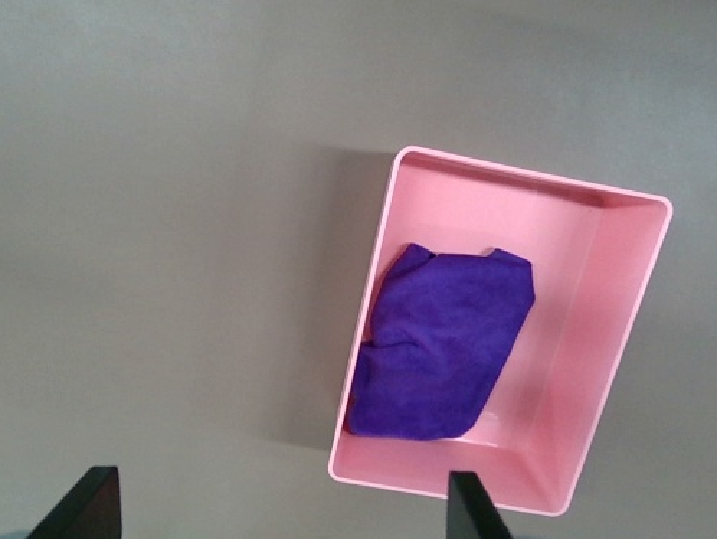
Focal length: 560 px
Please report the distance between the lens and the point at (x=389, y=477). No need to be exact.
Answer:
56 cm
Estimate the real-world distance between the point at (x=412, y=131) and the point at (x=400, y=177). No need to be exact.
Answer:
5 cm
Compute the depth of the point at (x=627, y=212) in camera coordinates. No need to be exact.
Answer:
55 cm
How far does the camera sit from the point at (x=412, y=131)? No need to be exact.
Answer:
56 cm
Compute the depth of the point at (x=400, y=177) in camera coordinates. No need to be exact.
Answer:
57 cm
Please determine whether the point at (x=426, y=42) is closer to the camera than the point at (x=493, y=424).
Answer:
yes
